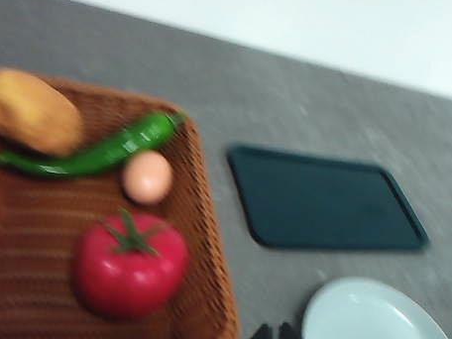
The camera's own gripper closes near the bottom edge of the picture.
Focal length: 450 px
Depth to the brown wicker basket at x=25, y=334, please. 32.0 cm, roughly.
how far ahead along the gripper direction is the green chili pepper at x=153, y=129 34.1 cm or so.
Please say distance from gripper finger tip until the tomato at x=131, y=263. Looks like 21.9 cm.
Along the gripper frame's vertical axis, how far is the green chili pepper at x=153, y=129 from where the gripper points? Nudge it 0.8 cm up.
For alignment with the brown wicker basket at x=25, y=334, would you move the gripper left or right? I'd say left.
Relative to where the hand is now, is the green chili pepper at x=153, y=129 left or right? It's left for the green chili pepper at x=153, y=129.
